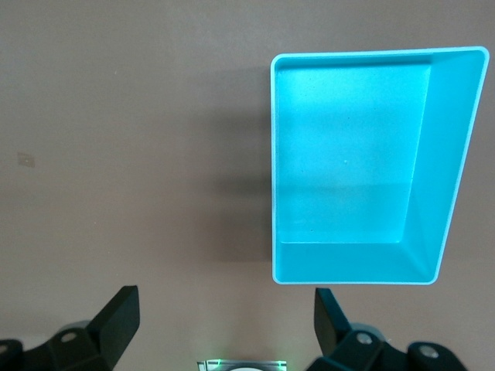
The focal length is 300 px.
tool tip to the blue box @ column 372, row 127, distance please
(a) 720 millimetres (b) 1323 millimetres (c) 392 millimetres
-> (c)
